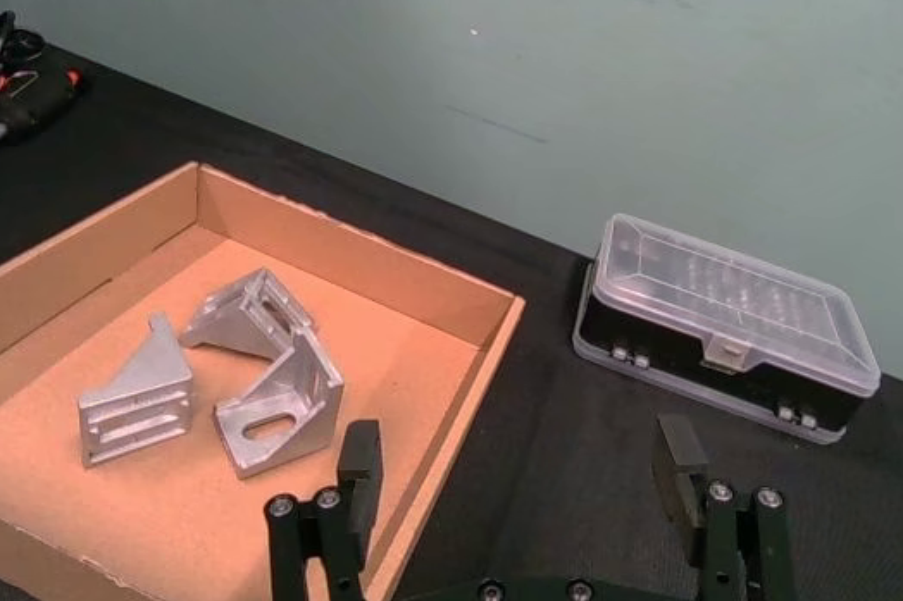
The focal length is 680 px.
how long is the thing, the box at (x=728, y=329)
159 mm.
